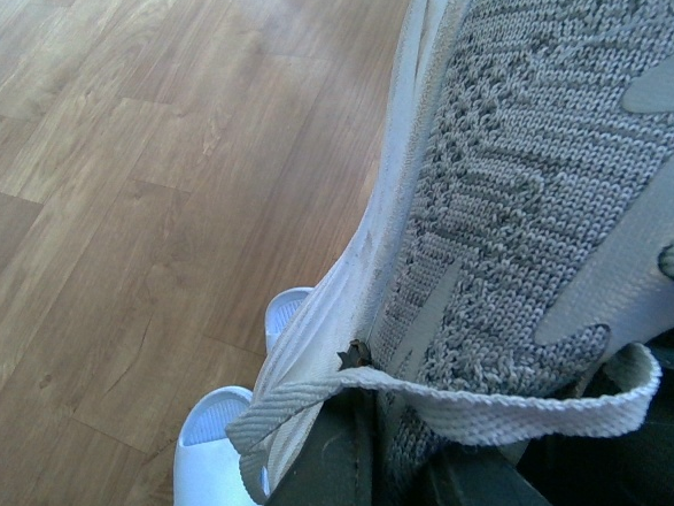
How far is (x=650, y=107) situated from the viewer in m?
0.064

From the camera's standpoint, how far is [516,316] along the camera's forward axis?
6.4cm

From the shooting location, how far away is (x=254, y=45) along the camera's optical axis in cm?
73.3

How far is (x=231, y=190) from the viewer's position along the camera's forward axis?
628 millimetres

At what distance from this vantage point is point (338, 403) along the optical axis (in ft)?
0.247

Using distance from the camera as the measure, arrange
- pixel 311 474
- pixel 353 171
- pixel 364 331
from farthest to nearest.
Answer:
pixel 353 171 > pixel 364 331 > pixel 311 474

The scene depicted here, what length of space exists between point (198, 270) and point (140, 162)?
0.224 m

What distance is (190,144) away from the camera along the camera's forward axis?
682 millimetres

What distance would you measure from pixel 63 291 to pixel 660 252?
2.354ft

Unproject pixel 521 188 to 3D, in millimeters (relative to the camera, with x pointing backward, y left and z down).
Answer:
(-69, -28, -10)

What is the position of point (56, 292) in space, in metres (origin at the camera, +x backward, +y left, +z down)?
(-0.639, 0.395, 0.056)

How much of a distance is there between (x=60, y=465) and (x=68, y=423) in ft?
0.152

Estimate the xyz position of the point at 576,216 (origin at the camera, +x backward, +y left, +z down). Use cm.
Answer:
(-6.4, -3.4, -0.5)

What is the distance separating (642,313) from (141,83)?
848 millimetres

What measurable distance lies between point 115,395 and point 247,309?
0.193 meters

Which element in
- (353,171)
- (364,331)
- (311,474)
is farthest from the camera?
(353,171)

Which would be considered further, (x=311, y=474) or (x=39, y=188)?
(x=39, y=188)

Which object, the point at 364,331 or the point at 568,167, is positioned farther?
the point at 364,331

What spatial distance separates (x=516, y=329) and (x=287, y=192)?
55.2 cm

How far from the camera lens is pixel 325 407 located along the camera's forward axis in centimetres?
7.4

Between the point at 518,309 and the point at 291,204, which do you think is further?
the point at 291,204

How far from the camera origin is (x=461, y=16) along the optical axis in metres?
0.093

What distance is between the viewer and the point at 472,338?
6.7 centimetres
